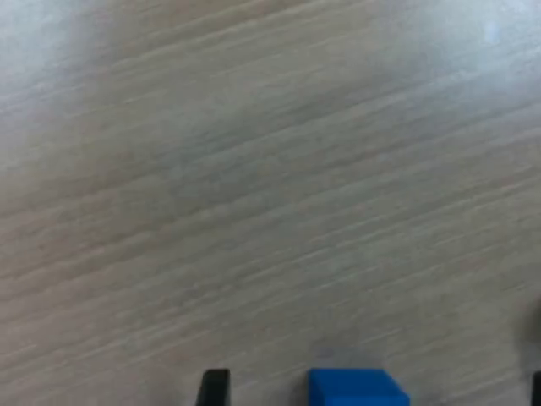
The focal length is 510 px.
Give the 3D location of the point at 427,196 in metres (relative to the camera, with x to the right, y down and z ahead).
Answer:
(0.054, -0.003, 0.176)

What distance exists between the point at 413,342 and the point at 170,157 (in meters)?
0.103

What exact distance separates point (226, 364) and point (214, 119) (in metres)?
0.081

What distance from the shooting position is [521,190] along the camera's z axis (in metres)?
0.179

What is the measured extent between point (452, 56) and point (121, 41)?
0.109m

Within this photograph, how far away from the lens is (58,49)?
6.46 inches

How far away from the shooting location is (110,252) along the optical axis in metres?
0.167

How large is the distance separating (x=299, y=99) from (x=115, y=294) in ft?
0.288

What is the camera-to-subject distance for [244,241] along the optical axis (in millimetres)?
171

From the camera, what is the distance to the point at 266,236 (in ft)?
0.563

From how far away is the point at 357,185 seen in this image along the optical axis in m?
0.174

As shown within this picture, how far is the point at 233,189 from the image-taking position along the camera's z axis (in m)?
0.170

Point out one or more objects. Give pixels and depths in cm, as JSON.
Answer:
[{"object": "blue cube", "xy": [357, 391], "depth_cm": 15.6}]

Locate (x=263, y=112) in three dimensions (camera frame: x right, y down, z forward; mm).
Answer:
(-2, -31, 171)

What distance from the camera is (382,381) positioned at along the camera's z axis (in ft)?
0.540
